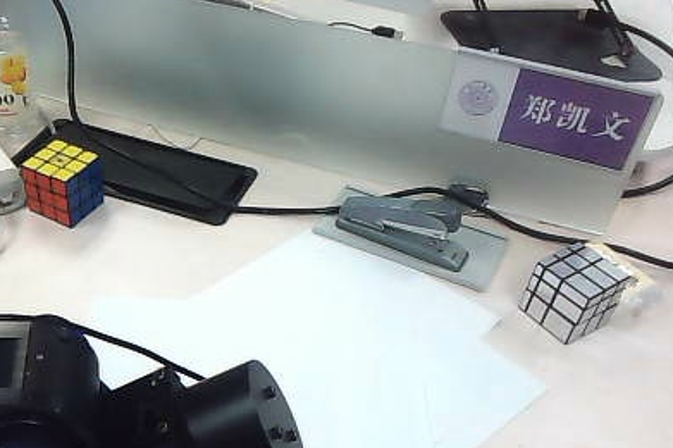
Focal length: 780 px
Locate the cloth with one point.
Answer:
I can't see the cloth here.
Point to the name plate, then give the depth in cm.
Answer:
column 555, row 114, 75 centimetres
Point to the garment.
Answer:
I can't see the garment here.
